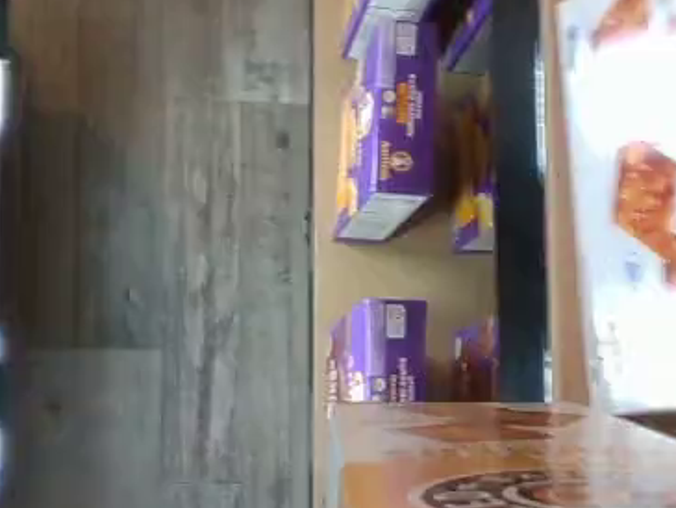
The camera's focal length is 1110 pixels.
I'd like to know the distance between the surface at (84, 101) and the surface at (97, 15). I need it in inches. 3.5 inches
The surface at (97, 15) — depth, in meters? 1.114 meters
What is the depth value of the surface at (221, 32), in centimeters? 113.0 centimeters
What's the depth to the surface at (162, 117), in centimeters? 110.5 centimeters
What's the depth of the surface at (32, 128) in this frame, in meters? 1.084 meters
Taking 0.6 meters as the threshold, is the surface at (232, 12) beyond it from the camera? yes
